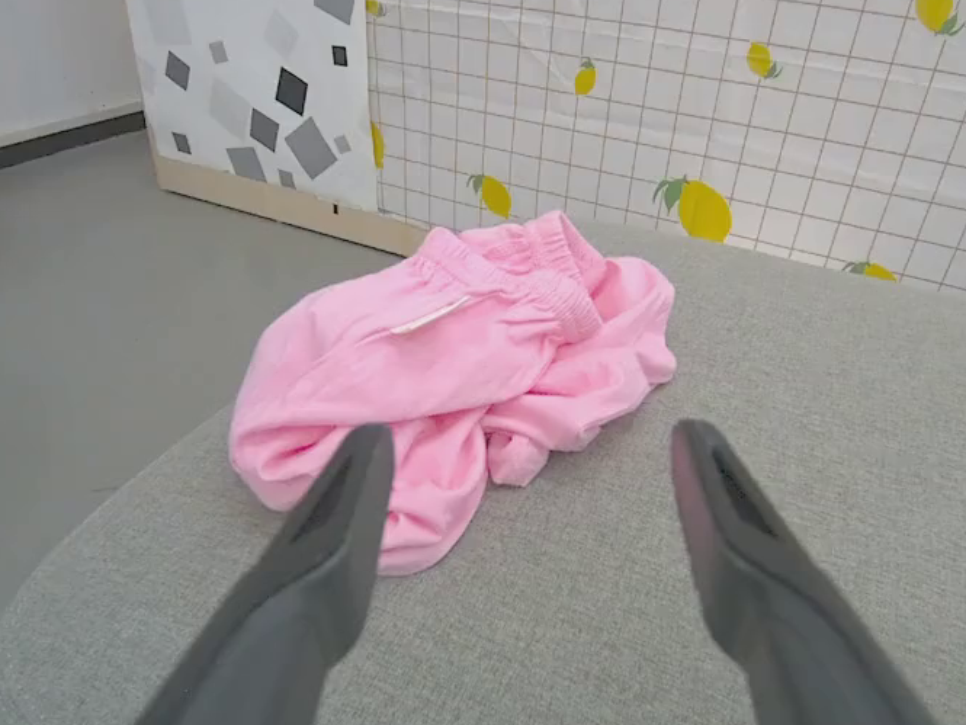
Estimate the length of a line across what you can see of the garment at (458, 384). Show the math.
Real size ≈ 11.7 cm
Edge pixels: (374, 275), (531, 477)
Size in pixels = √((531 - 374)² + (477 - 275)²) = 256 px
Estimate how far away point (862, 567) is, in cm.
26.5
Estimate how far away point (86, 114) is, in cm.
169.9
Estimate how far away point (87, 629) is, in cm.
25.8
